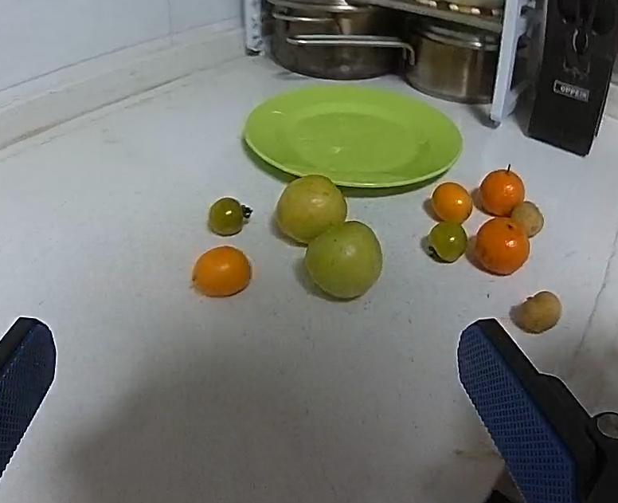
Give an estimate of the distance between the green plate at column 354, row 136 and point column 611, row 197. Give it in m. The distance is about 0.285 metres.
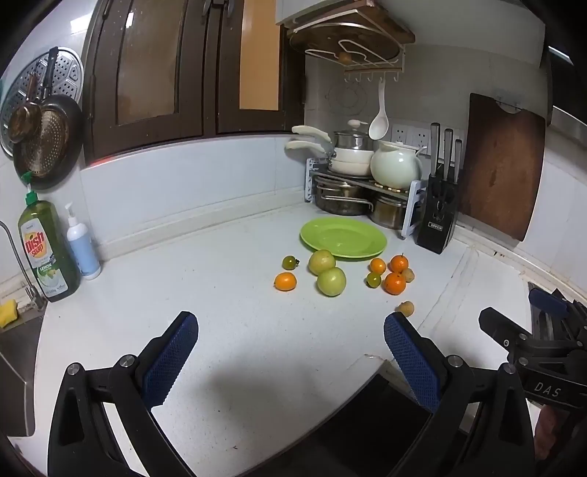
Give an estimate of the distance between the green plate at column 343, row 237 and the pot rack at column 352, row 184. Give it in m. The distance is about 0.199 metres.
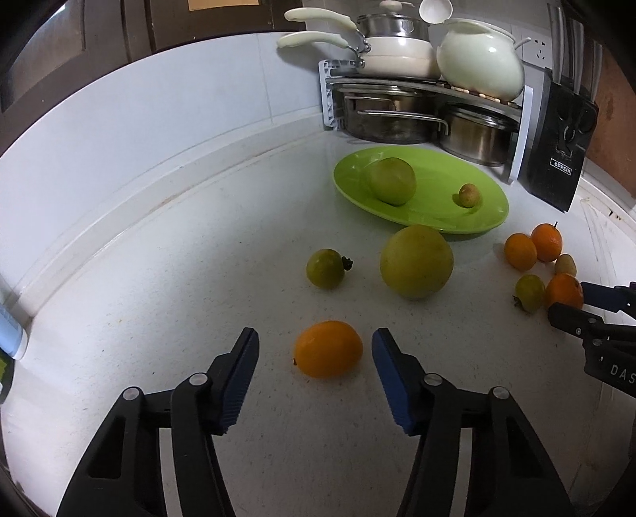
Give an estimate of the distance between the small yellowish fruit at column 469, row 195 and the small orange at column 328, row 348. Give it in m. The distance is about 0.226 metres.
